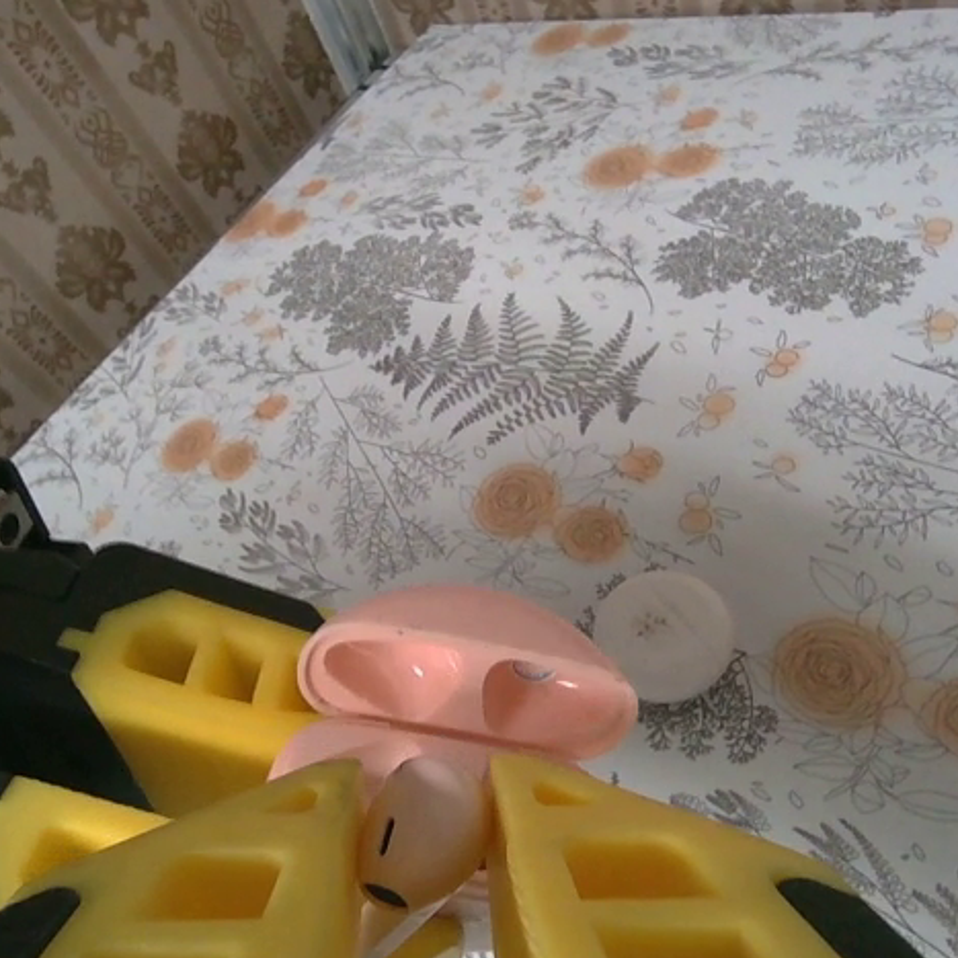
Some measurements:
Q: Which direction should a lid resting on the pinkish earbud @ <419, 831> be shifted in the image to cover the pale round disc @ <665, 632> instead, left or right?
A: right
Q: To drag the pinkish earbud @ <419, 831> away from the pale round disc @ <665, 632>, should I pull it rightward in the picture?
A: no
